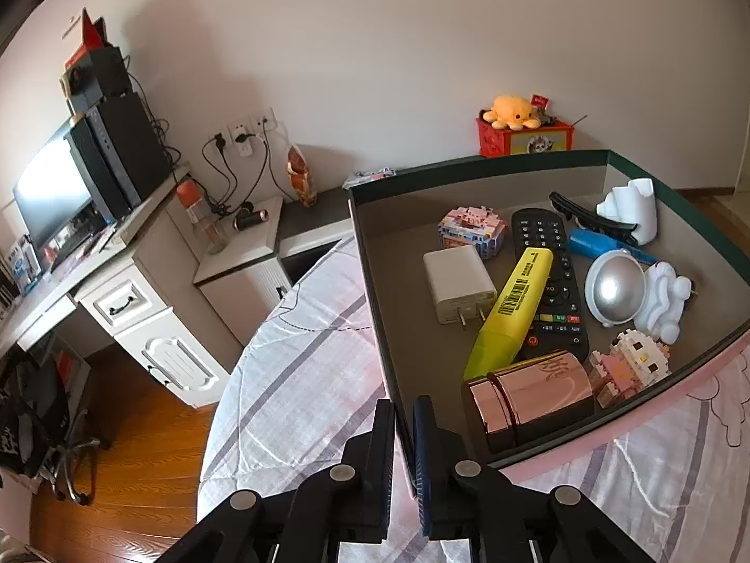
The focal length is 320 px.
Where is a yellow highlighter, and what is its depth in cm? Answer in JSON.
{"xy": [501, 336], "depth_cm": 16.8}
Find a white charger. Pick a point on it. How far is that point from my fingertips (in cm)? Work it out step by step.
Where the fingertips would meet: pixel (398, 409), depth ~ 13.1 cm
White charger: pixel (464, 291), depth ~ 19.2 cm
Ahead = object depth - fingertip depth = 19.2 - 13.1 = 6.1 cm
Right of the fingertips ~ 4.0 cm
Down from the fingertips ~ -5.5 cm
Total distance = sqrt(ahead**2 + right**2 + down**2) = sqrt(6.1**2 + 4.0**2 + (-5.5)**2) = 9.1 cm
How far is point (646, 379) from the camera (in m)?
0.13
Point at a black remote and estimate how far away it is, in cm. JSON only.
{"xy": [557, 327], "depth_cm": 17.6}
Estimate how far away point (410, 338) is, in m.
0.20
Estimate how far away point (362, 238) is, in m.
0.20
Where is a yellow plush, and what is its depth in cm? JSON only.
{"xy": [510, 111], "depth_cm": 86.7}
